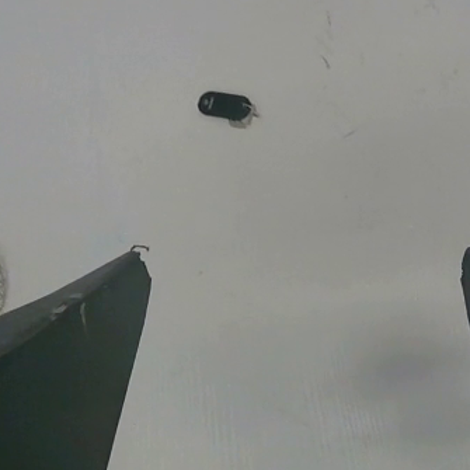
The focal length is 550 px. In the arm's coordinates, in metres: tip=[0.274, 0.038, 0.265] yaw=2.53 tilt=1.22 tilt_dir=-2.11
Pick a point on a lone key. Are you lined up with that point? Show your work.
Lone key: pixel (227, 104)
Where the gripper would land, going straight down: (384, 334)
Offset right in the picture ≈ -0.120 m
Offset up in the picture ≈ 0.189 m
Picture right, in the arm's axes = (cos(yaw), sin(yaw)) = (cos(2.53), sin(2.53)) = (-0.819, 0.574)
Picture up, in the arm's axes = (-sin(yaw), cos(yaw)) = (-0.574, -0.819)
Move = offset right × picture right + offset up × picture up = -0.120 × (-0.819, 0.574) + 0.189 × (-0.574, -0.819) = (-0.010, -0.224) m
Target = tip + move = (0.274, 0.038) + (-0.010, -0.224) = (0.264, -0.186) m
Distance to move = √((-0.010)² + (-0.224)²) = 0.224 m
Lined up (within 0.02 m)? 0.224 ≥ 0.02, so no
